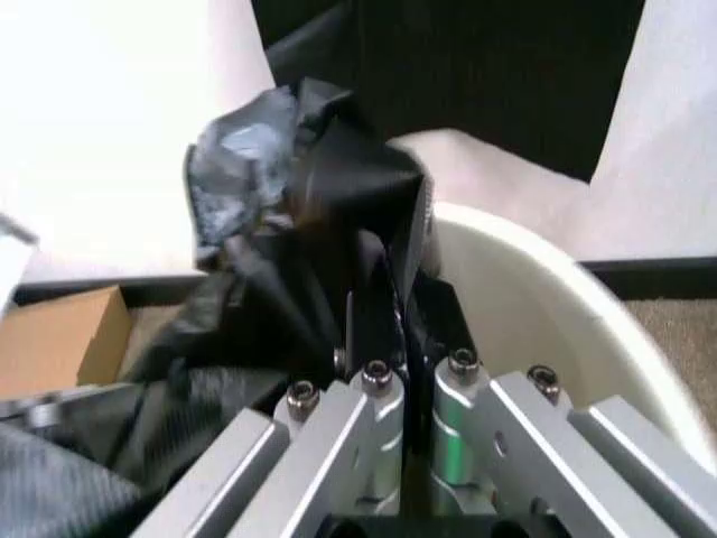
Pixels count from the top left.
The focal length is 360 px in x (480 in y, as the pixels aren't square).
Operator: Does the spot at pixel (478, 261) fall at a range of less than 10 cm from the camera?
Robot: no
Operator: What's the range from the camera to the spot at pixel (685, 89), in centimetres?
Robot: 32 cm
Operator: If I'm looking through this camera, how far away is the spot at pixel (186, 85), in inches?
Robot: 15 in
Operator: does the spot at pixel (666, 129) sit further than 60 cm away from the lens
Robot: no
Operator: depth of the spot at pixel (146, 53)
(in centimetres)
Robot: 38 cm
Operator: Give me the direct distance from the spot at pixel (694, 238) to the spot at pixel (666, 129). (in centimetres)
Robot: 13 cm
